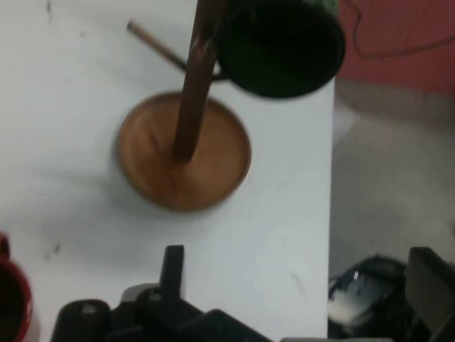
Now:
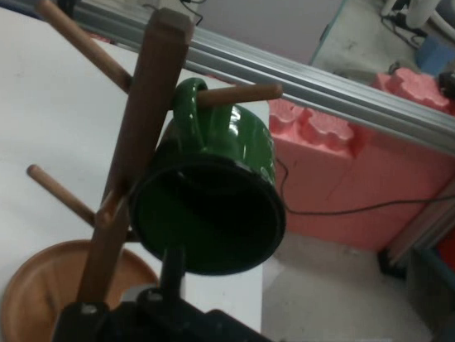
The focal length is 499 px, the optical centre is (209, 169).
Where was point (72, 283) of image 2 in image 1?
[169, 126]
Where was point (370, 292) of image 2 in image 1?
[447, 134]
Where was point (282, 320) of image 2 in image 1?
[357, 163]
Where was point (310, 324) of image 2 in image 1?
[385, 166]
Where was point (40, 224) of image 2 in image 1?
[135, 81]
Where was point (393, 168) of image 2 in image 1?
out of view
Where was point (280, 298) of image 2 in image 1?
[356, 144]
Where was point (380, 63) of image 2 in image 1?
out of view
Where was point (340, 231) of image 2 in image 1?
[418, 75]
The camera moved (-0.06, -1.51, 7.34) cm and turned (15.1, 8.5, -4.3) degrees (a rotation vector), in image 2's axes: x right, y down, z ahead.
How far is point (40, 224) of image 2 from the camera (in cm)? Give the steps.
Same point in image 1: (135, 81)
Lens distortion: small
Without the rotation = (135, 81) rotated by (-15.1, -8.5, 4.3) degrees = (60, 205)
Disparity in x = 60 - 40 = 20 px
Pixels from centre = 60 - 209 = -149 px
Depth = (focal length × move right - pixels from centre × move ahead) / disparity = (499 × (-0.06) - (-149) × 7.34) / 20 = (-29.94 - (-1093.66)) / 20 = 1063.72 / 20 = 53.2 cm
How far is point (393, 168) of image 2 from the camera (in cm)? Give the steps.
Same point in image 1: out of view, so can't triangulate
Depth by eye ≈ 126.9 cm
